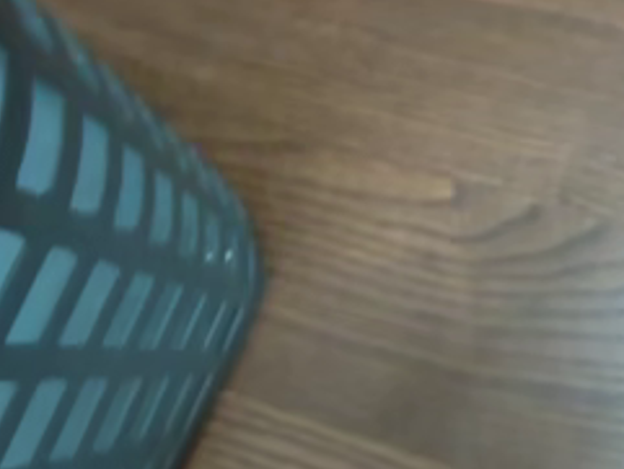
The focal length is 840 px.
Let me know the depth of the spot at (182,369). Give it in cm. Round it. Close to 33 centimeters.
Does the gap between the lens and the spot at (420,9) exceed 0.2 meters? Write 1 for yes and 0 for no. 1
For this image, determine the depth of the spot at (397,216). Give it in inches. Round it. 15 inches, roughly.
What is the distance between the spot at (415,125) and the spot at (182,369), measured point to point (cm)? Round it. I'd say 16 centimeters.
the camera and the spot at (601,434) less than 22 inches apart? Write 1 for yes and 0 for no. 1
